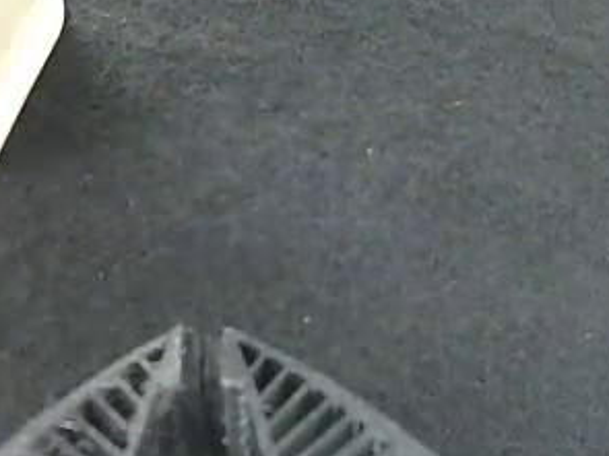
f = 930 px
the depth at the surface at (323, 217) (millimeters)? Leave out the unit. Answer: 188
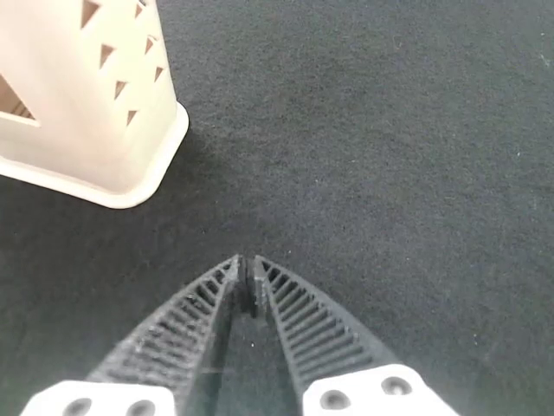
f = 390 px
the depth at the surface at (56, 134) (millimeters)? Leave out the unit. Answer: 147
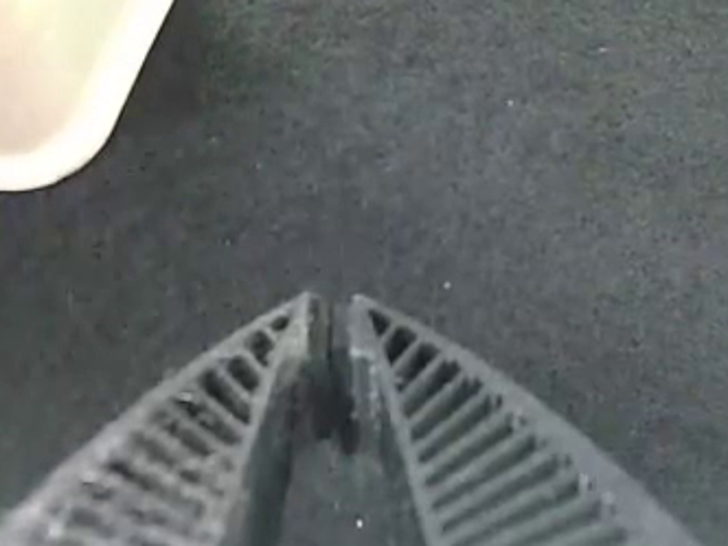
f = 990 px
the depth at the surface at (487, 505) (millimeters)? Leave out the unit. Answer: 98
